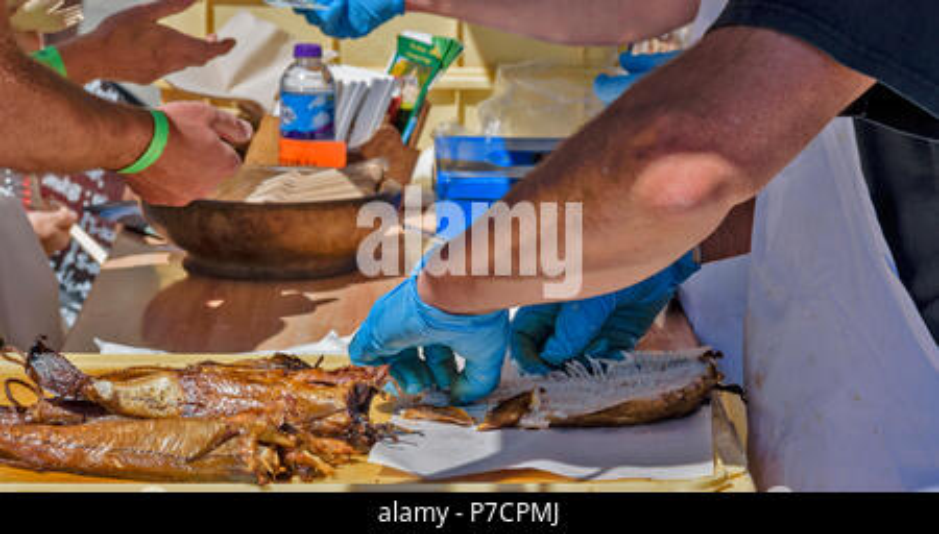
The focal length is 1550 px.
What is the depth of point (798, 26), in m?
1.252
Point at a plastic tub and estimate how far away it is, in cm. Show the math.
Location: (480, 174)
Edge pixels: (437, 211), (554, 138)
Span in pixels = √((554 - 437)² + (211 - 138)²) = 138 px
True span ≈ 20.4 cm
Distance from the camera = focal length × true span / span in pixels = 1550 × 20.4 / 138 = 229.1 cm
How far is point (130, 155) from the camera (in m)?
1.773
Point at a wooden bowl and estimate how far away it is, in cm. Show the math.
Location: (268, 232)
Edge pixels: (161, 232), (399, 203)
Span in pixels = √((399 - 161)² + (232 - 203)²) = 240 px
True span ≈ 32.9 cm
Distance from the camera = focal length × true span / span in pixels = 1550 × 32.9 / 240 = 212.5 cm
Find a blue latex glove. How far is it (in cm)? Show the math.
Location: (593, 322)
Edge pixels: (512, 355), (700, 268)
Span in pixels = √((700 - 512)² + (355 - 268)²) = 207 px
True span ≈ 22.8 cm
Distance from the camera = focal length × true span / span in pixels = 1550 × 22.8 / 207 = 170.7 cm
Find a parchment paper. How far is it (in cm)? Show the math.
Location: (558, 451)
Edge pixels: (370, 455), (712, 447)
Span in pixels = √((712 - 370)² + (455 - 447)²) = 342 px
True span ≈ 33.9 cm
Distance from the camera = focal length × true span / span in pixels = 1550 × 33.9 / 342 = 153.6 cm
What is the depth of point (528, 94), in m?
3.227
